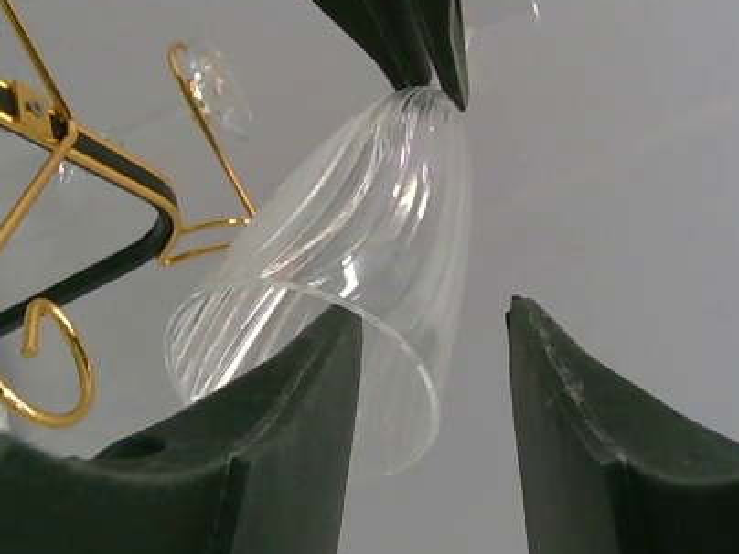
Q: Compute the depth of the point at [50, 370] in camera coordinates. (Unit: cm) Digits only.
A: 62.0
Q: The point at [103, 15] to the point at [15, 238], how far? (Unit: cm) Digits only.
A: 21.4
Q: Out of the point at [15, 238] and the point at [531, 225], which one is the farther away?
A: point at [15, 238]
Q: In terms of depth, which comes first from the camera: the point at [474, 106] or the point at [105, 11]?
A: point at [474, 106]
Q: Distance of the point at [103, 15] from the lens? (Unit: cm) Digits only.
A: 66.1
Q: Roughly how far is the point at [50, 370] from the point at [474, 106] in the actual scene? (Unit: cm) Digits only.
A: 40.8
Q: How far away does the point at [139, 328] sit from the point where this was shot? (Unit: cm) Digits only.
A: 60.9
